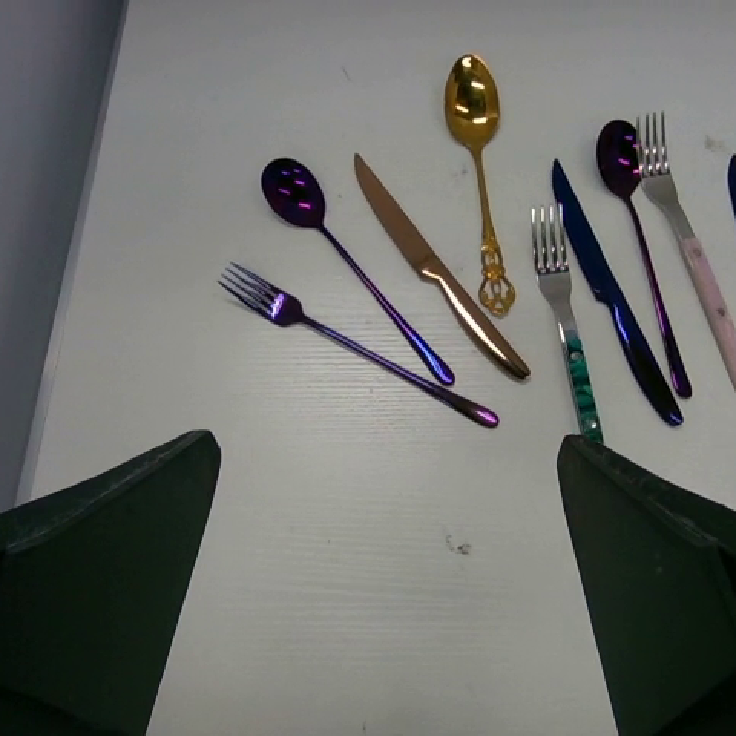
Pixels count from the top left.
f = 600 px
If the dark blue knife at [591, 259] were stacked directly on top of the purple spoon at [295, 195], which way would the dark blue knife at [591, 259] have to shift sideways in the image: left or right?
Answer:
left
Suppose the frame gets spun around a half turn. Would the purple spoon at [295, 195] then be to the right or left of the gold spoon at [471, 106]?
Answer:
right
Suppose I rotate this shot 90° counterclockwise to make it portrait. Will the gold spoon at [471, 106] sit lower or higher in the frame than the dark blue knife at [591, 259]?
Answer:
lower
